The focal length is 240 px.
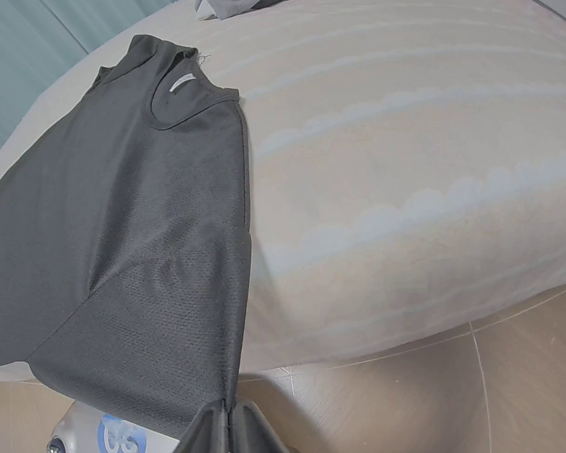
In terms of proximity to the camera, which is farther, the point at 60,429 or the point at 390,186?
the point at 60,429

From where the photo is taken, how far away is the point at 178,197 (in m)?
0.149

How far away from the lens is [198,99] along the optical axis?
193mm

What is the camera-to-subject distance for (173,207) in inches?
5.75

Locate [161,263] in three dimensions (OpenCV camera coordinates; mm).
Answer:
(-70, 20, 128)

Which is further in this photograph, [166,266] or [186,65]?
[186,65]

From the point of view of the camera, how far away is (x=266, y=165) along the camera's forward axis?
0.150 meters

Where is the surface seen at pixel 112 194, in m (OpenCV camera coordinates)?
(-0.128, -0.030, 0.159)

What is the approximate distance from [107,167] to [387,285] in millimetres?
236

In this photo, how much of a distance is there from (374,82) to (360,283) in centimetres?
15.4

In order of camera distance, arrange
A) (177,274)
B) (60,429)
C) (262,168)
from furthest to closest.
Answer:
(60,429), (262,168), (177,274)

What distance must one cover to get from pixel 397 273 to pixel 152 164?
0.604 ft

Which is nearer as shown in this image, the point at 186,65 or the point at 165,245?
the point at 165,245

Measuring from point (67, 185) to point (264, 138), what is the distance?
0.709 feet

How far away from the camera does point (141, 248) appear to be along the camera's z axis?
0.443ft

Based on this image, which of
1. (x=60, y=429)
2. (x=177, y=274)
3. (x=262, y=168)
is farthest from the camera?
(x=60, y=429)

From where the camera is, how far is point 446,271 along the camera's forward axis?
13.2cm

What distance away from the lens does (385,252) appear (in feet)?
0.410

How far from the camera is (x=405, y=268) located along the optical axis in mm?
128

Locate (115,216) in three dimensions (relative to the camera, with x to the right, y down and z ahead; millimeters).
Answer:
(-122, -12, 153)

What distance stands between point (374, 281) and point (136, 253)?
0.469 ft

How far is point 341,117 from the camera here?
162mm

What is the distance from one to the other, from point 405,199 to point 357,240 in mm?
35
